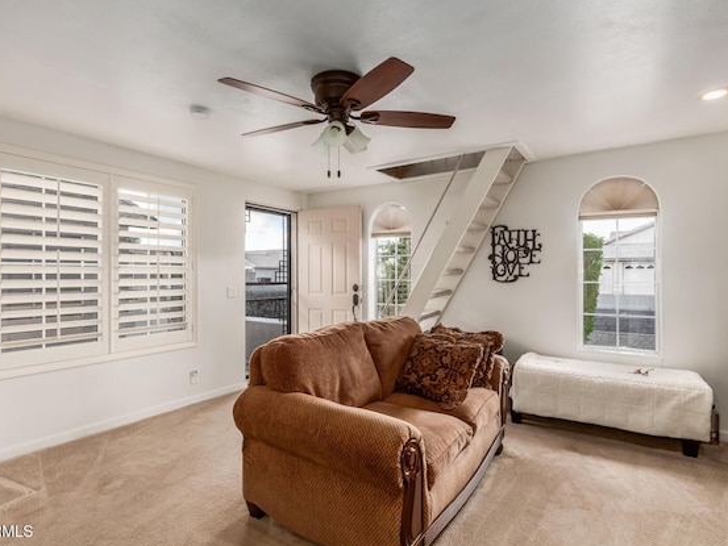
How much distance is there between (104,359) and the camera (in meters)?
3.47

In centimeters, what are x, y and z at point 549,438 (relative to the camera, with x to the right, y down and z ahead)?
(148, 132, 335)

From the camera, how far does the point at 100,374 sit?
3.45m

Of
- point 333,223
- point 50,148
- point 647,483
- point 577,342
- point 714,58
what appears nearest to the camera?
point 714,58

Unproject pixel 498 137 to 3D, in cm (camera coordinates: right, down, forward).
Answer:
(108, -109, 340)

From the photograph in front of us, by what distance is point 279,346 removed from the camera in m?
2.20

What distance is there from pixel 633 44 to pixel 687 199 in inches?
79.9

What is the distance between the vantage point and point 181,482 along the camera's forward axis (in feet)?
8.59

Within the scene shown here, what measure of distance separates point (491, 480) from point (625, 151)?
2.96m

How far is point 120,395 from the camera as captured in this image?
3587 millimetres

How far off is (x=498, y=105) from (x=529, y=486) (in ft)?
7.97

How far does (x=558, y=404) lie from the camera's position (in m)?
3.41

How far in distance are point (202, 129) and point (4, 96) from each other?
1.16 meters

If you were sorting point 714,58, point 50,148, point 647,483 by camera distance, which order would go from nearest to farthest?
point 714,58 < point 647,483 < point 50,148

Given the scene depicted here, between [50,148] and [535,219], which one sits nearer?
[50,148]

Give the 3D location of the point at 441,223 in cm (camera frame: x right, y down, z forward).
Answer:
(84, -54, 458)

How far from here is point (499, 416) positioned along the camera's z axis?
2957 mm

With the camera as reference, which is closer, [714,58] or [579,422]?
[714,58]

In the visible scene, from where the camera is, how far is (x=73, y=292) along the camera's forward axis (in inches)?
128

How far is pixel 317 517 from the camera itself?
75.8 inches

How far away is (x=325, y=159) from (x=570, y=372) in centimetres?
284

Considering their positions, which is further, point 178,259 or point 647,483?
point 178,259

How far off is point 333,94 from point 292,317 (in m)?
3.70
